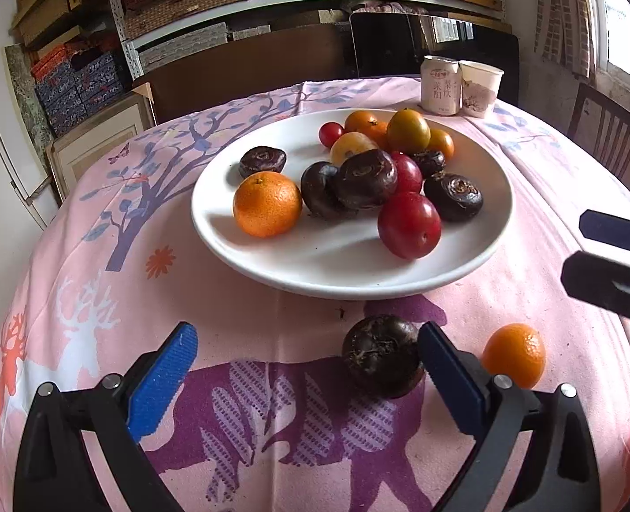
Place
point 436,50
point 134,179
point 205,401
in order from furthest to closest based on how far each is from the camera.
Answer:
point 436,50, point 134,179, point 205,401

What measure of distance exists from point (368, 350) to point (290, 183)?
11.4 centimetres

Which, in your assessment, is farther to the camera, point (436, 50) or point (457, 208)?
point (436, 50)

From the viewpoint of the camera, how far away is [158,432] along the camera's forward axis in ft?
0.36

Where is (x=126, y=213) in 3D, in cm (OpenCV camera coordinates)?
(-22.3, -5.0, 26.1)

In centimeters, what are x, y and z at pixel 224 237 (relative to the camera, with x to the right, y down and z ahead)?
(-6.0, -1.2, 17.3)

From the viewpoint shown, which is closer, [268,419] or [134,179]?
[268,419]

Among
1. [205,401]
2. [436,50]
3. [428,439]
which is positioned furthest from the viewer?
[436,50]

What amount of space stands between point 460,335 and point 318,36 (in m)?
1.16

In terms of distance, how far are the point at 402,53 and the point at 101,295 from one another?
1236 millimetres

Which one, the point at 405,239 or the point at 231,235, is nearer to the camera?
the point at 405,239

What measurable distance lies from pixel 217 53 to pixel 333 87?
28.31 inches

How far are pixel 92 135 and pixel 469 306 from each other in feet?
4.52

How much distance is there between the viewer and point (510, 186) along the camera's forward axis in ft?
0.51

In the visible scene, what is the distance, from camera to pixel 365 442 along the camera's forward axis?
0.10m

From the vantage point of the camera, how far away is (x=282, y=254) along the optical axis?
176 millimetres

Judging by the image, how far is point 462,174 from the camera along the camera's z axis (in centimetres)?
21.4

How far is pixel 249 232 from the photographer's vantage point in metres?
0.17

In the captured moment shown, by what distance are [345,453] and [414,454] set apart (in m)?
0.03

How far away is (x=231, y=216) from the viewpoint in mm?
203

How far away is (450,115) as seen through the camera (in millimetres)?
339

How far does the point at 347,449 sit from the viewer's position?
10.3cm

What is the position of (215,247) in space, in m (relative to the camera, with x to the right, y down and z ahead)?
(-0.056, -0.005, 0.145)
